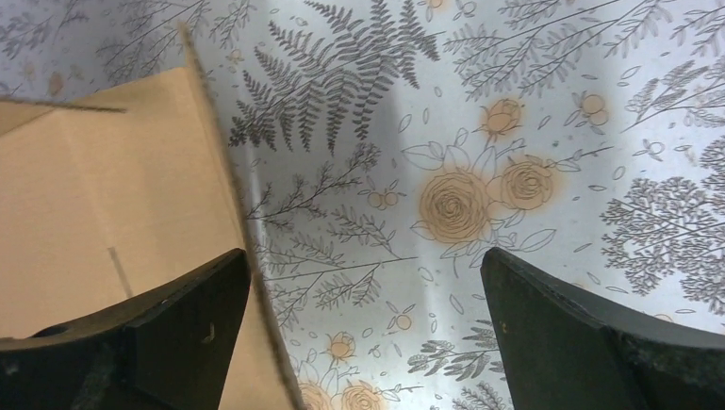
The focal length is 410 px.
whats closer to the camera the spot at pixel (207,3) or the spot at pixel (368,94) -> the spot at pixel (368,94)
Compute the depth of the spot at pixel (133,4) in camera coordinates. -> 31.9 centimeters
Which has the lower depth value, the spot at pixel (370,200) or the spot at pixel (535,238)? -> the spot at pixel (535,238)
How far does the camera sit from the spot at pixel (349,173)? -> 25.8 centimeters
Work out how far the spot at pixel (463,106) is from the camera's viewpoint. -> 23.1 centimeters
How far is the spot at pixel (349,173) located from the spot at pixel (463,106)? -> 8.0 centimeters
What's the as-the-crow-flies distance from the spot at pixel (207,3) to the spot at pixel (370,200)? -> 18.7 centimeters
